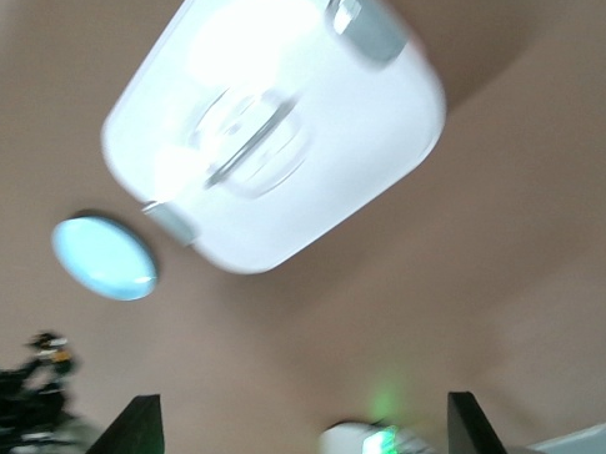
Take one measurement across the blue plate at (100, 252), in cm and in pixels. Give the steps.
Physical size: about 19.8 cm
Opposite edges: (56, 226), (154, 287)
Size in the image = sqrt((154 - 56)^2 + (287 - 226)^2) = 115 px
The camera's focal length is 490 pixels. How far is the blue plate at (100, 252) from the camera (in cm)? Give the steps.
Distance = focal length * physical size / size in the image = 490 * 19.8 / 115 = 84.4 cm
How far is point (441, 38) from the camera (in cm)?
51.4
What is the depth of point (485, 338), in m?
0.759
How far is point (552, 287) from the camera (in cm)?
67.0
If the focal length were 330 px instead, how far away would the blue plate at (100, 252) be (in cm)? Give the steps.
Distance = focal length * physical size / size in the image = 330 * 19.8 / 115 = 56.8 cm
